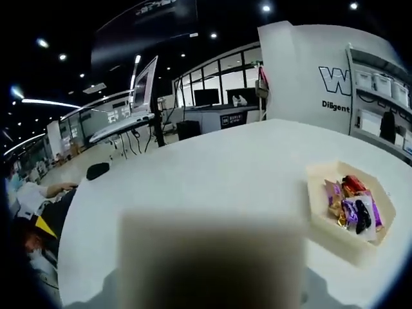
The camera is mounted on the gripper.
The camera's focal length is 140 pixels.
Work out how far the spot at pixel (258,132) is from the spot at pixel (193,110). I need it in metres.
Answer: 2.087 metres.
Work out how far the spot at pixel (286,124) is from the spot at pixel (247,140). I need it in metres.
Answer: 0.423 metres.
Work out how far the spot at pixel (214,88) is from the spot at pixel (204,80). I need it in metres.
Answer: 0.619 metres.
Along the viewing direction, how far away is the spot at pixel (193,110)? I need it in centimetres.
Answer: 238.3 centimetres.
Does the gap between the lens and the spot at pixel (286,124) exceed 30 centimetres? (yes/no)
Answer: Yes.
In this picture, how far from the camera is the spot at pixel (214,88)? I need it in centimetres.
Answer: 403.4 centimetres.
